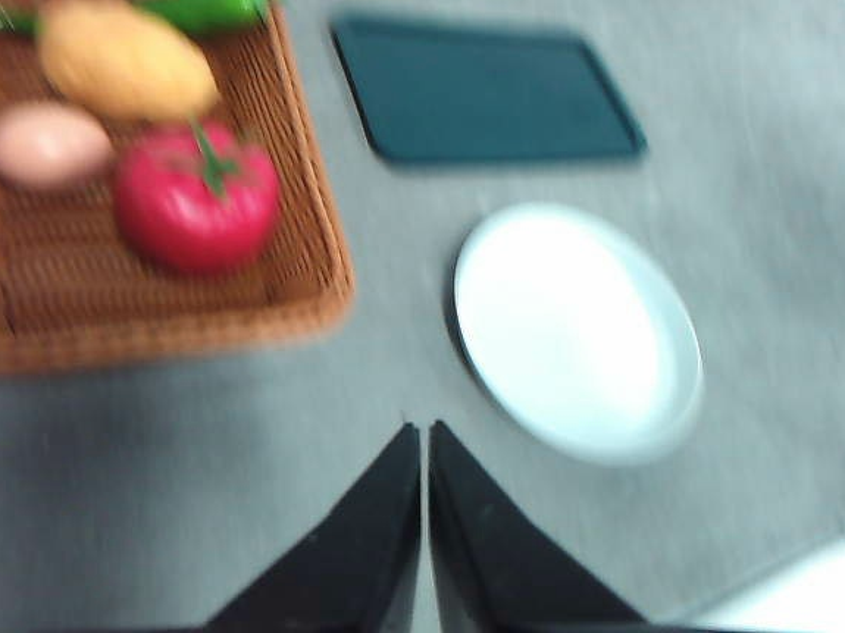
Q1. Which side of the orange fruit located at (125, 59) would you tap to send it toward the middle of the picture, left or right?
A1. left

Q2. Would a gripper starting at the right edge of the image have more or less risk of hitting the pale pink fruit located at (46, 147) than one at the left edge?
A2. less

